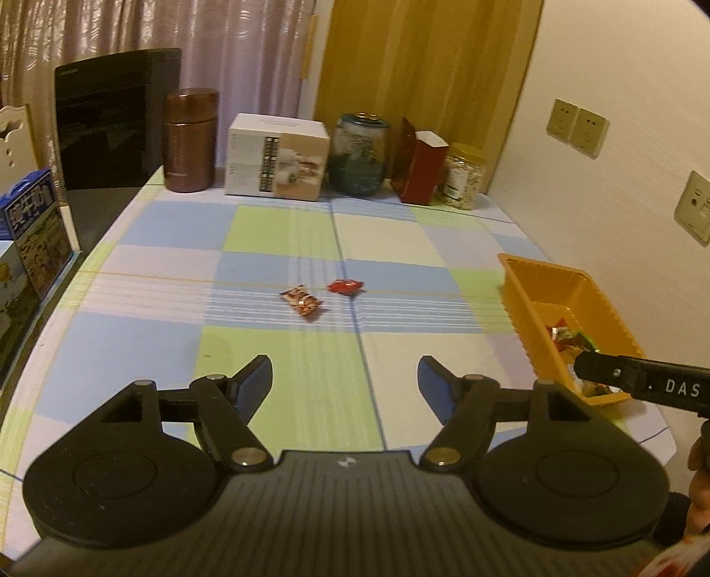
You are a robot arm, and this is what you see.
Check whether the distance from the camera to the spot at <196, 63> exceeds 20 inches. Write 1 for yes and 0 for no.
1
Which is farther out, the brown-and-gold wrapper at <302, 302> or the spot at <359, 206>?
I'd go with the spot at <359, 206>.
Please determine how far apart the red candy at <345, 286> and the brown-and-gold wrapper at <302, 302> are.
About 2.6 inches.
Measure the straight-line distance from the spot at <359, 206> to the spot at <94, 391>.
approx 21.3 inches
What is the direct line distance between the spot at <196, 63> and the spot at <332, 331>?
It's about 56.1 inches.
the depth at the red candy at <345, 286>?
I'd estimate 16.7 inches.
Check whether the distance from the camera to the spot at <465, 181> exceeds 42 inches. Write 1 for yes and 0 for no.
0
